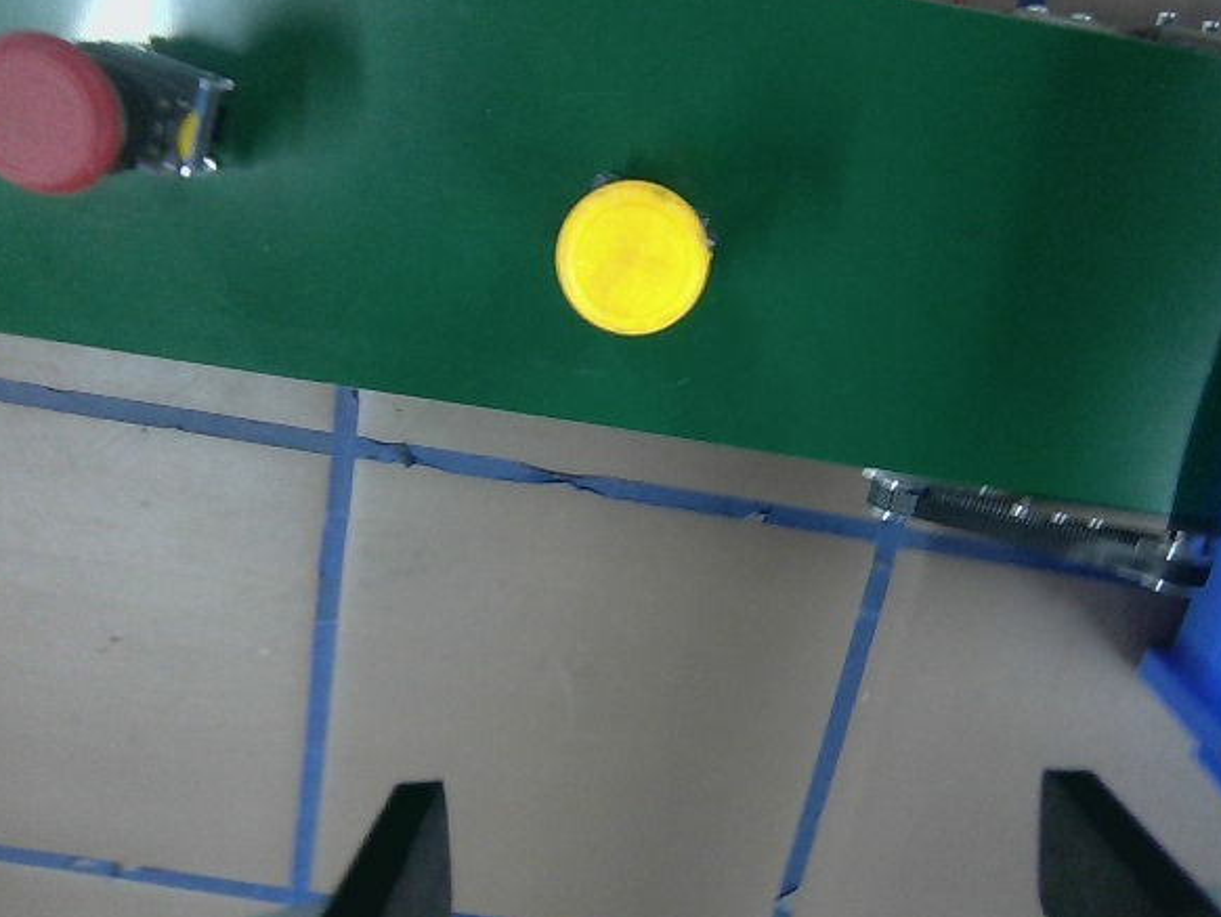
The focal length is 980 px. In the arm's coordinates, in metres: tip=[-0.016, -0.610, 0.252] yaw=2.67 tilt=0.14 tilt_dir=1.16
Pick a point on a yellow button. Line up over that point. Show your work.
Yellow button: at (634, 250)
Where the gripper would land: (688, 433)
Offset right in the image ≈ -0.017 m
Offset up in the image ≈ 0.081 m
Image right, in the arm's axes = (cos(yaw), sin(yaw)) = (cos(2.67), sin(2.67)) = (-0.891, 0.454)
Image up, in the arm's axes = (-sin(yaw), cos(yaw)) = (-0.454, -0.891)
Move = offset right × image right + offset up × image up = -0.017 × (-0.891, 0.454) + 0.081 × (-0.454, -0.891) = (-0.022, -0.080) m
New position = tip + move = (-0.016, -0.610) + (-0.022, -0.080) = (-0.038, -0.690) m
Length of the move = √((-0.022)² + (-0.080)²) = 0.083 m
Lined up before moving (within 0.02 m)? 0.083 ≥ 0.02, so no
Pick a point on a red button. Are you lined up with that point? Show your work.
Red button: at (57, 114)
Where the gripper would land: (688, 433)
Offset right in the image ≈ -0.167 m
Offset up in the image ≈ 0.121 m
Image right, in the arm's axes = (cos(yaw), sin(yaw)) = (cos(2.67), sin(2.67)) = (-0.891, 0.454)
Image up, in the arm's axes = (-sin(yaw), cos(yaw)) = (-0.454, -0.891)
Move = offset right × image right + offset up × image up = -0.167 × (-0.891, 0.454) + 0.121 × (-0.454, -0.891) = (0.094, -0.184) m
New position = tip + move = (-0.016, -0.610) + (0.094, -0.184) = (0.078, -0.794) m
Length of the move = √(0.094² + (-0.184)²) = 0.207 m
Lined up (within 0.02 m)? 0.207 ≥ 0.02, so no
